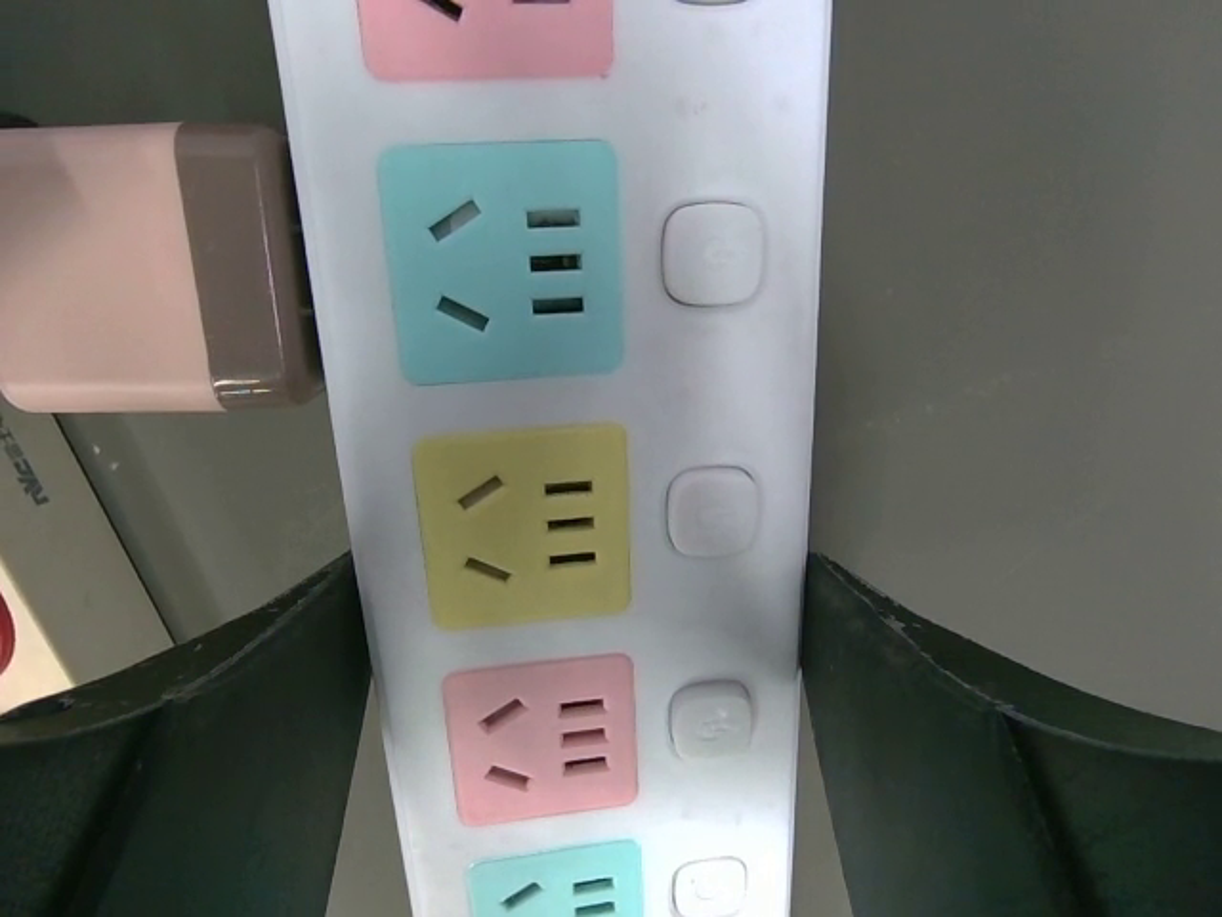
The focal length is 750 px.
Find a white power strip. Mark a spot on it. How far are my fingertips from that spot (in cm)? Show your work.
Where the fingertips would meet: at (592, 566), depth ~ 14.9 cm
White power strip: at (562, 195), depth ~ 10.8 cm
Ahead = object depth - fingertip depth = 10.8 - 14.9 = -4.1 cm
Right of the fingertips ~ -0.3 cm
Down from the fingertips ~ -5.9 cm
Total distance = sqrt(ahead**2 + right**2 + down**2) = sqrt((-4.1)**2 + (-0.3)**2 + (-5.9)**2) = 7.2 cm
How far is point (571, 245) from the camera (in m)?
0.11
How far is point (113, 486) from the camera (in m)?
0.18
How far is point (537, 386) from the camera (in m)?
0.12
